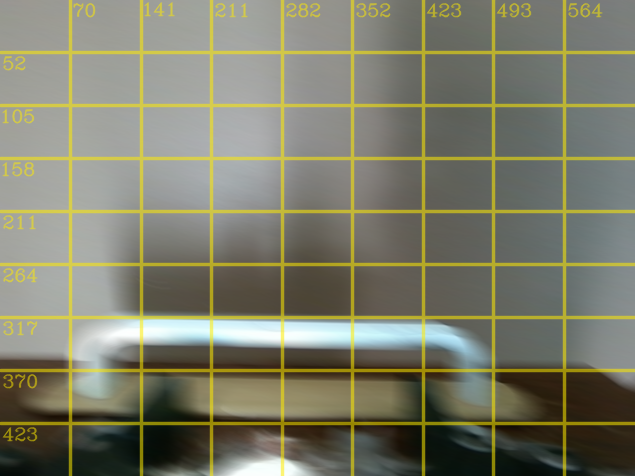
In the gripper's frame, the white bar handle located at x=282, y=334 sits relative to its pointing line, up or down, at 26 mm up.
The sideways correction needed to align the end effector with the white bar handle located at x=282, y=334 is 5 mm to the left.
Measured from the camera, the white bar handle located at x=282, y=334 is 156 mm away.
